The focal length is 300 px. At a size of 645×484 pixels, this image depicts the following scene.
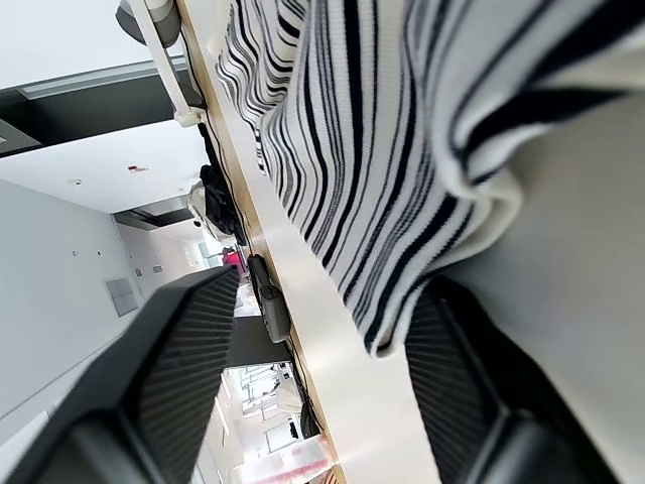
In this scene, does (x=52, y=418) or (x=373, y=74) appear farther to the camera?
(x=373, y=74)

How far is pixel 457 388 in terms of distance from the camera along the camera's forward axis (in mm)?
62

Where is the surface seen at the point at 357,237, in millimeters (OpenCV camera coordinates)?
(11, -7, 101)

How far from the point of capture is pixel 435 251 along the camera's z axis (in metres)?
0.076

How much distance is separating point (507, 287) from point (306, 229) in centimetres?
8.3

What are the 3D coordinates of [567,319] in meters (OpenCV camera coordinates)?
(0.049, 0.012, 0.061)

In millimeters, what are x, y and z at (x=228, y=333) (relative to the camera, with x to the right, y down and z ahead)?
(-28, 22, 90)

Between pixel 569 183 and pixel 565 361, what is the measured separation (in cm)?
3.8

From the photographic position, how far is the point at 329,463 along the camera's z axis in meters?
0.561

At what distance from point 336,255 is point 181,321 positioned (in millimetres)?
63

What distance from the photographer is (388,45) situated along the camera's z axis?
7.0 centimetres

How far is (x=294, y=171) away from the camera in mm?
128

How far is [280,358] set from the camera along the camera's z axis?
0.744m

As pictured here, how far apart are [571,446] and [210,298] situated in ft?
0.248

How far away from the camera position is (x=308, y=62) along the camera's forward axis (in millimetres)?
93

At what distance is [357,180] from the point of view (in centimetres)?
9.4

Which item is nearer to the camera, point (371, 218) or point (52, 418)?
point (52, 418)

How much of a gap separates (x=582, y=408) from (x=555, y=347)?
14 millimetres

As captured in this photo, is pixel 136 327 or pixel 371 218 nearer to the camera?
pixel 136 327

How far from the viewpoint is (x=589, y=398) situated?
6.3 cm
